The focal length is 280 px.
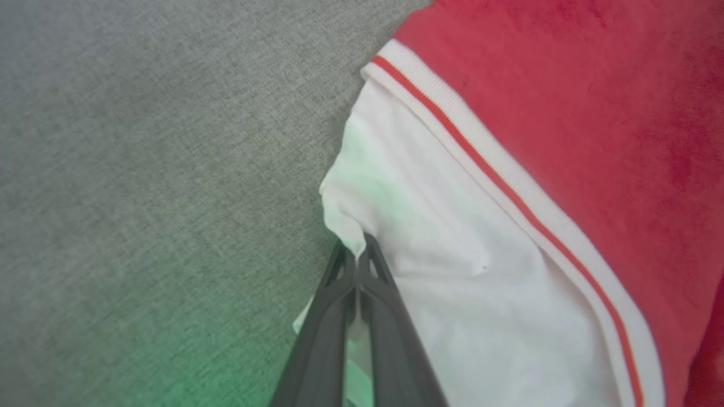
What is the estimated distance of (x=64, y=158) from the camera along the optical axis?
0.087m

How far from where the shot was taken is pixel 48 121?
0.088 m

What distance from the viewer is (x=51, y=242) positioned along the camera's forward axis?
0.275 feet

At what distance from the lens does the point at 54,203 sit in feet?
0.280

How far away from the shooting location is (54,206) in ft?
0.279

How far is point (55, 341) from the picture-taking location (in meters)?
0.080

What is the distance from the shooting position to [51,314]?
0.082m
